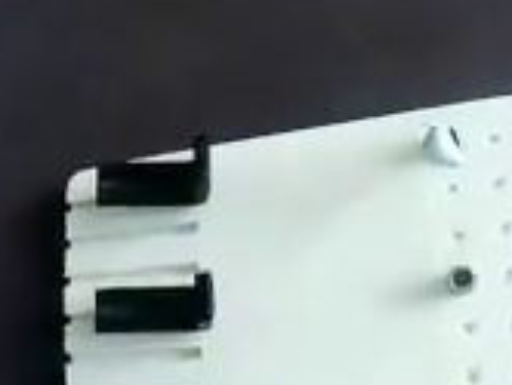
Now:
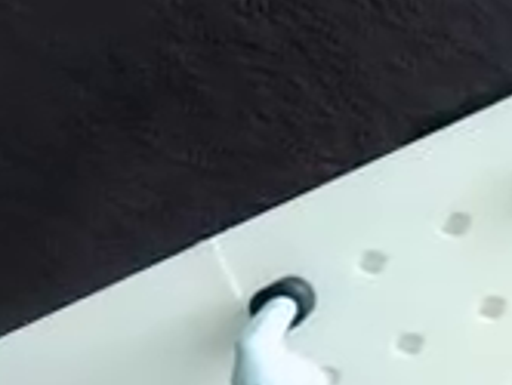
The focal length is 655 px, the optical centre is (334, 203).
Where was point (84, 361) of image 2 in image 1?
[315, 156]
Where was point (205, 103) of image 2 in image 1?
[425, 53]
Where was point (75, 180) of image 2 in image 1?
[342, 71]
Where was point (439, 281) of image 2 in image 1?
out of view
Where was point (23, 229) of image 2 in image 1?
[299, 88]
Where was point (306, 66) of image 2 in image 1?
[481, 50]
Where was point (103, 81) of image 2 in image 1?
[374, 29]
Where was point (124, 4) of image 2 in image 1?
out of view
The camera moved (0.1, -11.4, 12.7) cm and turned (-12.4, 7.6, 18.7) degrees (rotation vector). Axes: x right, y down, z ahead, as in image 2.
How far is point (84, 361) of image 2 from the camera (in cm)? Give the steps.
In image 1: (315, 156)
Lens distortion: too large to triangulate
Depth ≈ 15.5 cm
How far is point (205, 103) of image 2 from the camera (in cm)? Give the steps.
In image 1: (425, 53)
Lens distortion: small
Without the rotation = (425, 53) rotated by (12.4, -7.6, -18.7) degrees = (262, -112)
Parallax in y = -112 - 103 = -215 px
Pixels from centre = -112 - 203 = -315 px
Depth = (focal length · move down - pixels from centre · move ahead) / parallax = (655 · (-11.4) - (-315) · 12.7) / (-215) = (-7467 - (-4000.5)) / (-215) = -3466.5 / (-215) = 16.1 cm
